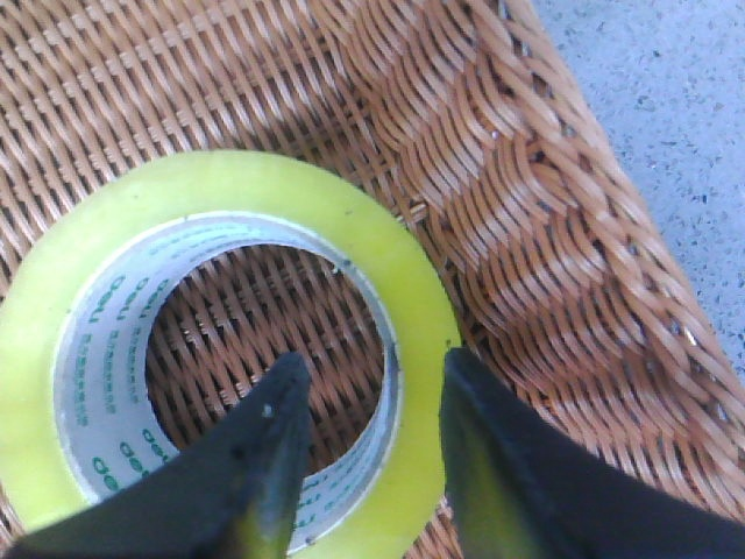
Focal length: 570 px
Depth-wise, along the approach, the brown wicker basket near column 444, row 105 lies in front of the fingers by 6.8 cm.
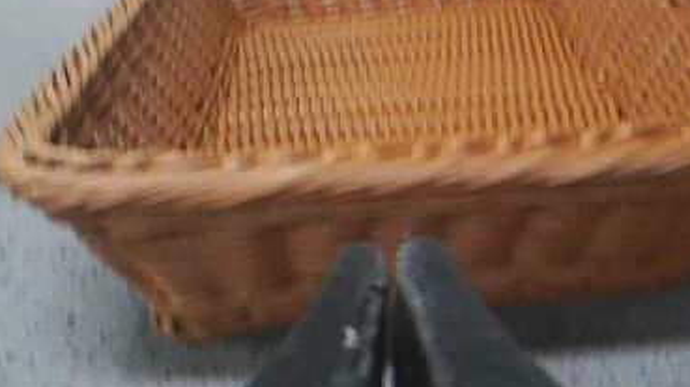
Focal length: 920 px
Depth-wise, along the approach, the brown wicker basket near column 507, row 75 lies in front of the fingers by 29.9 cm.
